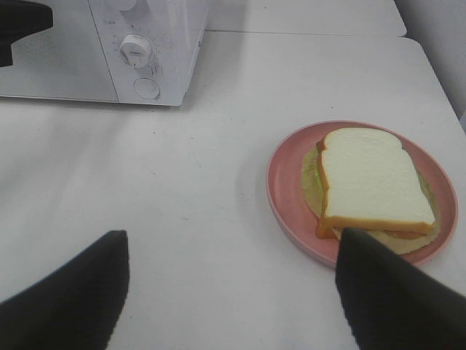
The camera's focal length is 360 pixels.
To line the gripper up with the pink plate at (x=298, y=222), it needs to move 80 millimeters right.
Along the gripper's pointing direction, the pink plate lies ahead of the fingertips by 255 millimeters.
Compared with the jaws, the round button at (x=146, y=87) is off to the left.
